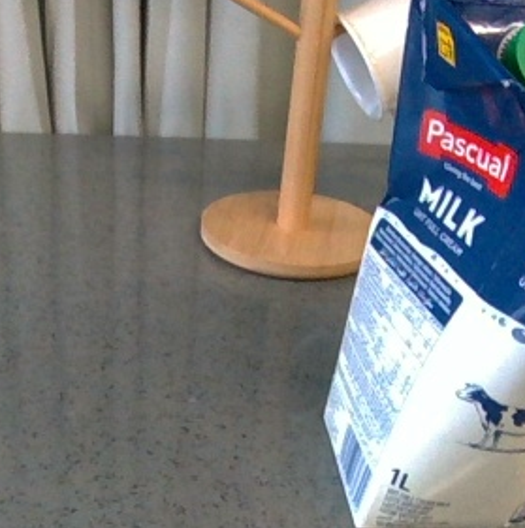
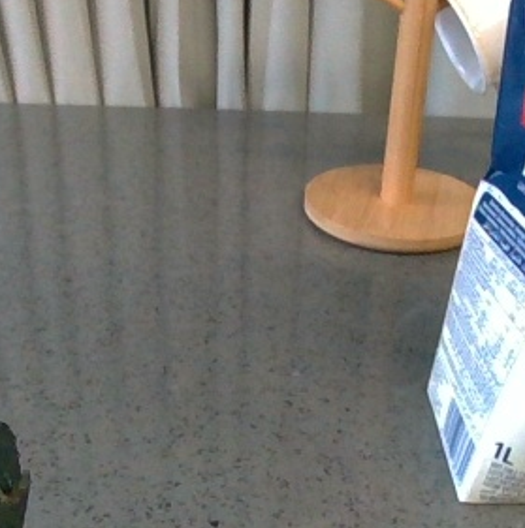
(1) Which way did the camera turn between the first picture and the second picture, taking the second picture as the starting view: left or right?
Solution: right
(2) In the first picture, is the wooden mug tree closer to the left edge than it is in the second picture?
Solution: yes
